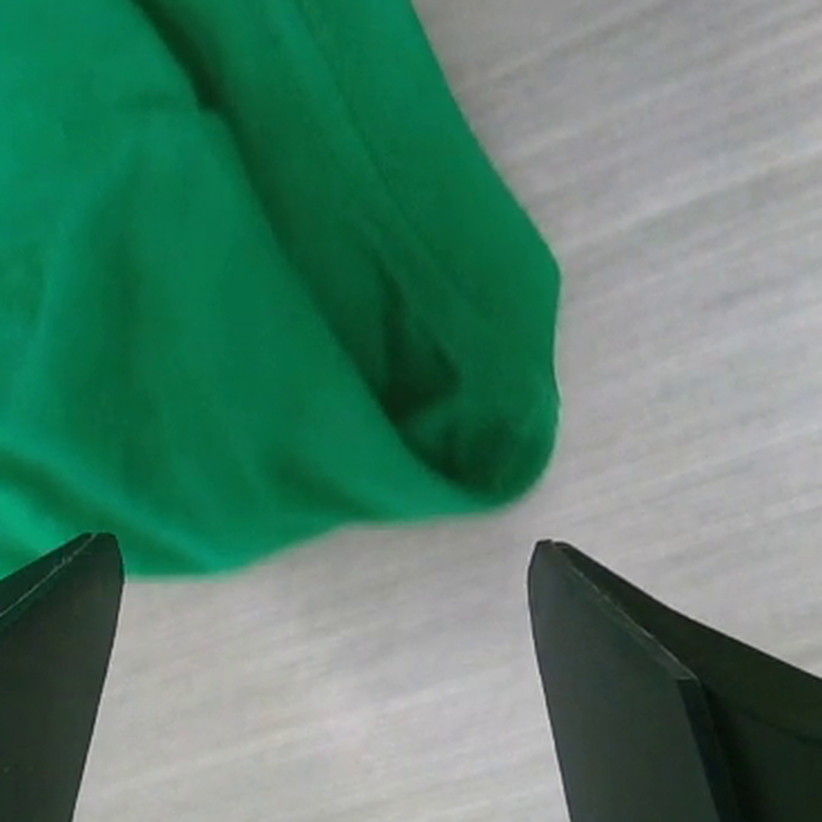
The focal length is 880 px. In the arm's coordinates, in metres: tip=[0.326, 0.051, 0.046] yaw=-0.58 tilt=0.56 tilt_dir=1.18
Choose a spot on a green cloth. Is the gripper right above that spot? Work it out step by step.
Green cloth: pixel (43, 235)
Going straight down, the gripper lands at: (340, 493)
Error right in the picture ≈ -0.057 m
Error up in the picture ≈ 0.051 m
Picture right, in the arm's axes = (cos(yaw), sin(yaw)) = (cos(-0.58), sin(-0.58)) = (0.836, -0.548)
Picture up, in the arm's axes = (-sin(yaw), cos(yaw)) = (0.548, 0.836)
Move = error right × picture right + error up × picture up = -0.057 × (0.836, -0.548) + 0.051 × (0.548, 0.836) = (-0.020, 0.074) m
Goal = tip + move = (0.326, 0.051) + (-0.020, 0.074) = (0.306, 0.125) m
Length of the move = √((-0.020)² + 0.074²) = 0.077 m
Lined up (within 0.02 m)? 0.077 ≥ 0.02, so no
